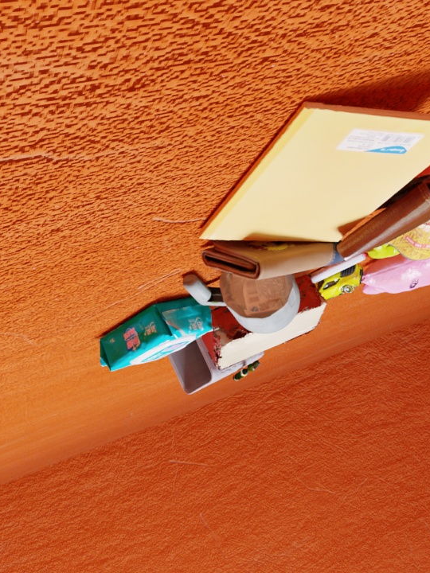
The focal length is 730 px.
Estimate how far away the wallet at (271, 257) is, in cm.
70.8
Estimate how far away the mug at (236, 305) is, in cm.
81.3
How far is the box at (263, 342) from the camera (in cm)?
100.6
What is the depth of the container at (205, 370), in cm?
111.6
